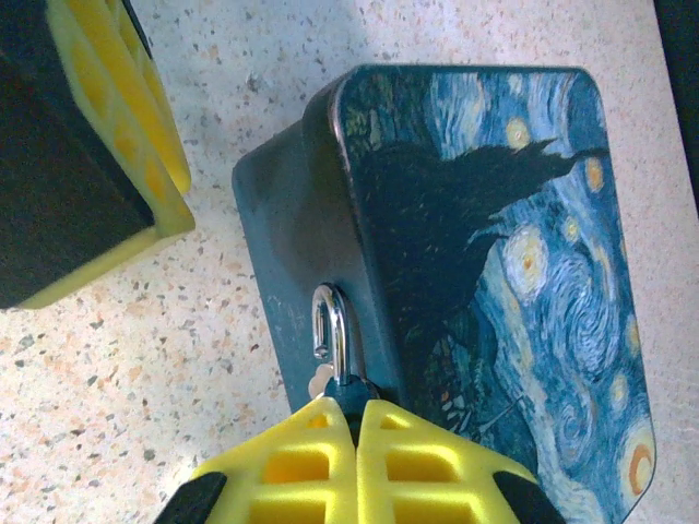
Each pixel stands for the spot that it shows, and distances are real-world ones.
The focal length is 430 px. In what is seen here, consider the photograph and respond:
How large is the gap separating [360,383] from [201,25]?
0.451ft

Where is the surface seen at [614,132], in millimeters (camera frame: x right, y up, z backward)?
(208, 106, -334)

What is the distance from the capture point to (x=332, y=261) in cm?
11.0

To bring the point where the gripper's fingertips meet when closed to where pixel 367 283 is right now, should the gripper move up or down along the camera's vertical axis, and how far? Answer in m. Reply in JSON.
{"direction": "up", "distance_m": 0.031}

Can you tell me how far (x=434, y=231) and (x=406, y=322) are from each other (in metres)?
0.025

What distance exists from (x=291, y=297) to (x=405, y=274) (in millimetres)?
47

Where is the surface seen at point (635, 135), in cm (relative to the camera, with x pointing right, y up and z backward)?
(23.9, 11.0, -35.6)

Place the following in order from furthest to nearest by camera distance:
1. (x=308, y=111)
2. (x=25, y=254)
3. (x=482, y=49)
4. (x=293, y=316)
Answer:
1. (x=482, y=49)
2. (x=293, y=316)
3. (x=308, y=111)
4. (x=25, y=254)

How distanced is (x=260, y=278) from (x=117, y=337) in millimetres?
50

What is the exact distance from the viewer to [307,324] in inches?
5.20

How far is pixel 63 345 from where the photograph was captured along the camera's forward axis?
0.126m

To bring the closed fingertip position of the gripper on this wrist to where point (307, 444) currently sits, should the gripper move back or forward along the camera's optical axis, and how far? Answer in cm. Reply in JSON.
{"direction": "back", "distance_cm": 2.2}

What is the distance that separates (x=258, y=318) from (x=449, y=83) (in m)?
0.103

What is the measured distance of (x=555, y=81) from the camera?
14.7cm

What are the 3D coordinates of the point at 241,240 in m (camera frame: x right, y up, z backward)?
(-0.041, 0.010, -0.159)

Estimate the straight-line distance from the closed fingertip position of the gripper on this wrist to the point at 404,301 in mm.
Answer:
31

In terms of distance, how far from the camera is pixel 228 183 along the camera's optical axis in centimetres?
15.7

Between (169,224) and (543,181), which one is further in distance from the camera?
(543,181)

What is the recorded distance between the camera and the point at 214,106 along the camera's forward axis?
15.5cm

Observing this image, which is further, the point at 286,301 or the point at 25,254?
the point at 286,301

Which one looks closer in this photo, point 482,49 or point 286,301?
point 286,301

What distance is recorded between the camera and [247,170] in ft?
0.469

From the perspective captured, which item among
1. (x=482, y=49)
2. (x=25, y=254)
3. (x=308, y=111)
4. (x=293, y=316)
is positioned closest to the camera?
(x=25, y=254)

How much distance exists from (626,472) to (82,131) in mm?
207

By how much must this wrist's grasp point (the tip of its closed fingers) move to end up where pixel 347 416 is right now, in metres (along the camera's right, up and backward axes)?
(-0.002, 0.005, 0.008)

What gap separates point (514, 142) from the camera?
0.434 ft

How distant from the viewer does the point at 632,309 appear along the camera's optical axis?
6.86 inches
